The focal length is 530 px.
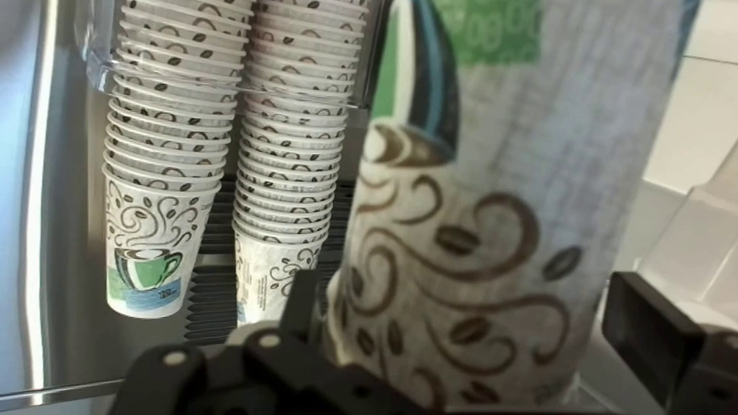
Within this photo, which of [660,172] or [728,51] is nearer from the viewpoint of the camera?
[728,51]

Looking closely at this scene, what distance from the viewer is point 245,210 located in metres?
0.451

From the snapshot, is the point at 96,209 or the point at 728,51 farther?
the point at 96,209

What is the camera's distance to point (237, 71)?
1.292 ft

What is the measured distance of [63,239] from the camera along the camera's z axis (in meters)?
0.469

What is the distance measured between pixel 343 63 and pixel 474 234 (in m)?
0.341

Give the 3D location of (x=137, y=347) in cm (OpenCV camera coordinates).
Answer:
(-24.1, 14.6, 54.1)

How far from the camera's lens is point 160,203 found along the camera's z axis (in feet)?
1.251

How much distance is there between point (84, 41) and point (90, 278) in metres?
0.216

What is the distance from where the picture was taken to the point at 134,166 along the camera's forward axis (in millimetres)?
373

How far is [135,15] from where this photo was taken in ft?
1.138

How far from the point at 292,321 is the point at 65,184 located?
1.351ft

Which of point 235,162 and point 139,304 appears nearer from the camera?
point 139,304

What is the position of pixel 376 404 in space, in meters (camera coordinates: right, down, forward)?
(0.001, 0.033, 0.086)

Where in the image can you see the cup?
(472, 203)

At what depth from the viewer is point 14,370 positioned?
48.3cm

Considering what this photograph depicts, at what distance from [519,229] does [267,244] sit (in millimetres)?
366

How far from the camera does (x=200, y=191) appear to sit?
39.5 cm
